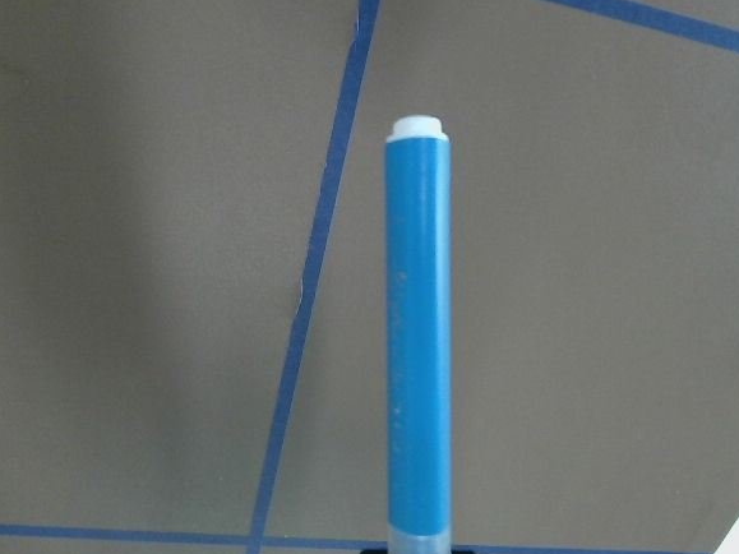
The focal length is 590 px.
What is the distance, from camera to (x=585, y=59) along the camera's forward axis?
12.05 inches

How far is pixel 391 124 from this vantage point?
308mm

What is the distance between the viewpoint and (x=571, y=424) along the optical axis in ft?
1.394

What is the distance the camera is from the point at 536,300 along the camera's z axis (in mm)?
372

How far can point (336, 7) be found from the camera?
0.914 feet

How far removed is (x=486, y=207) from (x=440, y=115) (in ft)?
0.201

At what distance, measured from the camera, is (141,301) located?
0.336m

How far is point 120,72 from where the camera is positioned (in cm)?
27.9

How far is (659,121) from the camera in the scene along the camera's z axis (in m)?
0.328

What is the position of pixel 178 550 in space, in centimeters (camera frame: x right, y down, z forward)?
(-13.9, 19.8, 43.0)

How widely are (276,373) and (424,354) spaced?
0.261 m

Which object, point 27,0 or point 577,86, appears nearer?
point 27,0

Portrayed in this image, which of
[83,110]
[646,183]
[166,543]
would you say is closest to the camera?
[83,110]

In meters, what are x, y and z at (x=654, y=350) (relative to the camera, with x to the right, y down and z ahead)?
(0.194, 0.050, 0.403)

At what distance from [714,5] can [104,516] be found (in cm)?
48.4

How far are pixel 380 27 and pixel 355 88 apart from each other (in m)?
0.032

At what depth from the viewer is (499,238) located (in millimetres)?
348

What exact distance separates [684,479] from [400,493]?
43.2 cm

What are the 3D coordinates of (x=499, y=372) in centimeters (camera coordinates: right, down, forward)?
(8.7, 6.3, 39.4)

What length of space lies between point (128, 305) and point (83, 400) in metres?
0.074

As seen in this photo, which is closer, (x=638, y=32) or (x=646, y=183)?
(x=638, y=32)

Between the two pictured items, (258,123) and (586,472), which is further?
(586,472)

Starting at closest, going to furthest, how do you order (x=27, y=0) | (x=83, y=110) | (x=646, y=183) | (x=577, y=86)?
(x=27, y=0), (x=83, y=110), (x=577, y=86), (x=646, y=183)
